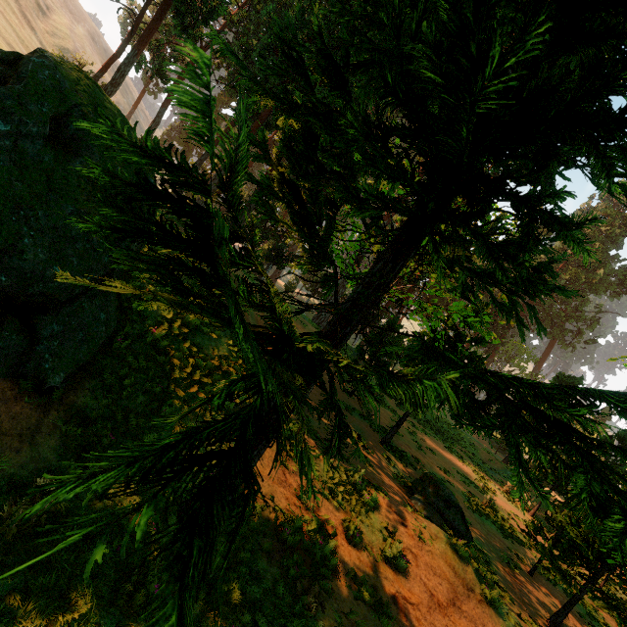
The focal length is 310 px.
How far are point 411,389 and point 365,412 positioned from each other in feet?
62.4

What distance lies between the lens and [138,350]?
22.1ft

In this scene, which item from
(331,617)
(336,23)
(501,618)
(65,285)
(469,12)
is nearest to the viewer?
(469,12)

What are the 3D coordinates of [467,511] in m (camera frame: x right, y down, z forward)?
(7.49, 9.64, 15.23)

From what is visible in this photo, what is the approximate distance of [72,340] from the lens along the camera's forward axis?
5215mm

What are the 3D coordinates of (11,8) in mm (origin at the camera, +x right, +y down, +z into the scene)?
(-53234, -53752, 55219)

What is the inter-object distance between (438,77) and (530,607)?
50.9 feet

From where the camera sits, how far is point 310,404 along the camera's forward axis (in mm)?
2236

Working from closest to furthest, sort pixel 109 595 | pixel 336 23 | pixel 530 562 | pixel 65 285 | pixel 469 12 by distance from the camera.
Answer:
pixel 469 12 < pixel 109 595 < pixel 336 23 < pixel 65 285 < pixel 530 562

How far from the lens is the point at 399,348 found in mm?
3941

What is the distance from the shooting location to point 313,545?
21.1 feet

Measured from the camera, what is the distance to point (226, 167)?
189 centimetres

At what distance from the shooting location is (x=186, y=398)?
7180mm

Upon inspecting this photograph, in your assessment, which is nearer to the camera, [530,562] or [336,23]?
[336,23]

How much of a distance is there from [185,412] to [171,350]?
19.7 ft

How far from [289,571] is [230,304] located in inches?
251

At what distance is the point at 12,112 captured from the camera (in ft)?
14.8

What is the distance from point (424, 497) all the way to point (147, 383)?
36.3ft

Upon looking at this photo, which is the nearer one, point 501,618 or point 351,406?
point 501,618

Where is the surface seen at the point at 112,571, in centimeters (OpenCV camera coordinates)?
(-256, 328, 398)

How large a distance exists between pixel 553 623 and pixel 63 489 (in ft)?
51.0

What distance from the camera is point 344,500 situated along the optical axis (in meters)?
8.41
